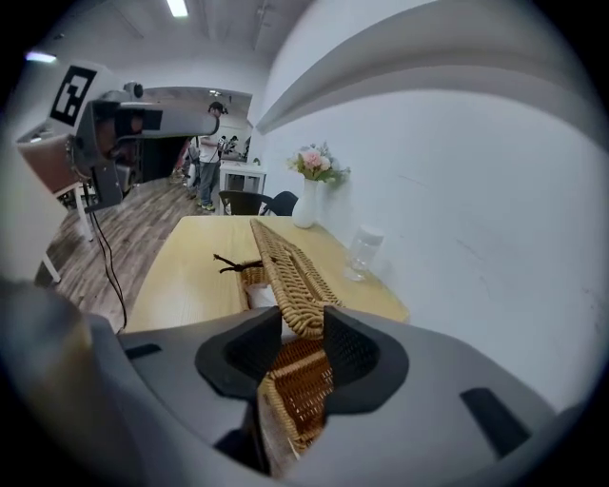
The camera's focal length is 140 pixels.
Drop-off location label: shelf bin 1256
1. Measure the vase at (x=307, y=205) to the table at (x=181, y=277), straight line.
~48.9 cm
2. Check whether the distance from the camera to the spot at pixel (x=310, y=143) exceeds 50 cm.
Yes
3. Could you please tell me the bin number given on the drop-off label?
The bin number is 1256.
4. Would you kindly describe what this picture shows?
A robot gripper is at a woven basket on a light wooden table, with a flower vase and a clear glass near a white wall and people in the background.
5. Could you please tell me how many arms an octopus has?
An octopus has eight arms.
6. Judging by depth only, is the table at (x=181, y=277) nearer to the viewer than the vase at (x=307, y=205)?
Yes
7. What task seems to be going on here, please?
Opening or closing a wicker basket
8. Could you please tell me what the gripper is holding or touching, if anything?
The gripper appears to be holding the edge of a woven wicker lid.
